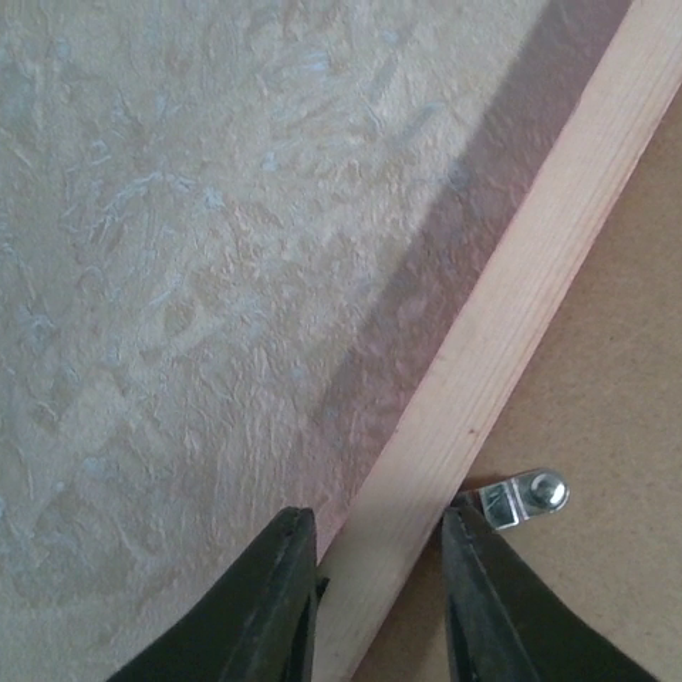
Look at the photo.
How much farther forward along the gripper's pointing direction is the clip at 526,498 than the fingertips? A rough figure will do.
About 1 cm.
